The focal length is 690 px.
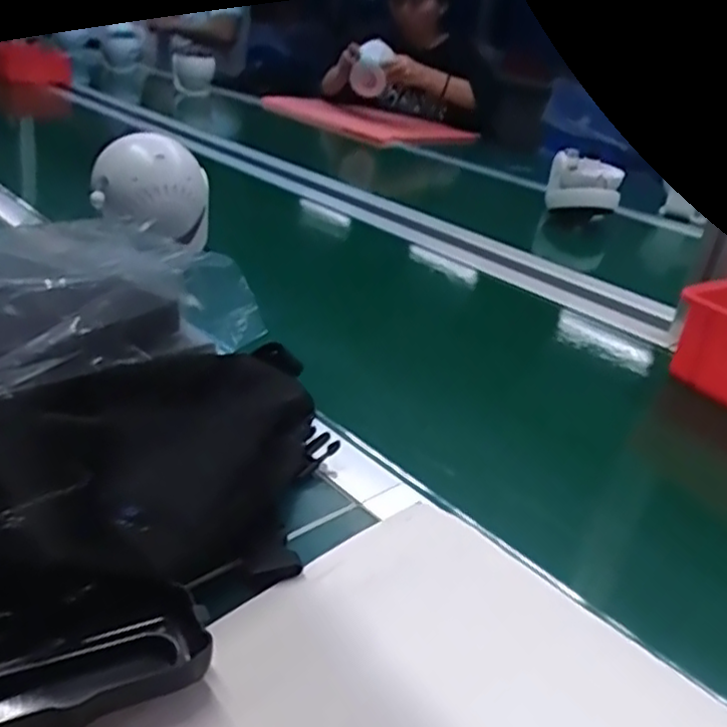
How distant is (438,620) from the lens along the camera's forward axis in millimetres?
369

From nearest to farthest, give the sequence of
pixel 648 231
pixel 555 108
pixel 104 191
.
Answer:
pixel 104 191 < pixel 648 231 < pixel 555 108

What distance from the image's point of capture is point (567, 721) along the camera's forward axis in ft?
1.100

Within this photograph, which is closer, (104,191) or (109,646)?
(109,646)

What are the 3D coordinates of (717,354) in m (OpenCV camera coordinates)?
(0.306, -0.007, 0.598)

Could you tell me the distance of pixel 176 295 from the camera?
47.3 cm

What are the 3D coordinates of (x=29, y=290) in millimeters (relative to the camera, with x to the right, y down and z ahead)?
(-187, -41, 388)

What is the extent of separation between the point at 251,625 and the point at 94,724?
8.2 cm

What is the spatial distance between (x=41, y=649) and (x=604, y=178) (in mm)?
1026

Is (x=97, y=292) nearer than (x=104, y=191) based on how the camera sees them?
Yes

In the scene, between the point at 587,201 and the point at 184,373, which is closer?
the point at 184,373

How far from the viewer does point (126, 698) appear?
0.280 metres

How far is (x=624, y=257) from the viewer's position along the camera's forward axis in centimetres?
126.0

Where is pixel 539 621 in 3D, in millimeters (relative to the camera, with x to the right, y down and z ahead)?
(94, 138, 371)

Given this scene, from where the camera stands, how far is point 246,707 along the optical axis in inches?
11.90

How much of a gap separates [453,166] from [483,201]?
0.171 m

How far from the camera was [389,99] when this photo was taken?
180.7 centimetres

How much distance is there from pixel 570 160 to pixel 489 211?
0.750m

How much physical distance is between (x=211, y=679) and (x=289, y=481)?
0.131 m

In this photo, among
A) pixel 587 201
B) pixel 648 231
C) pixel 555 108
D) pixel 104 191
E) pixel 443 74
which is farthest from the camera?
pixel 555 108

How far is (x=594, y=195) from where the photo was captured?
105.9 cm

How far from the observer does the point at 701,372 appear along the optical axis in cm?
61.8

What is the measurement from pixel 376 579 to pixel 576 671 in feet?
0.368
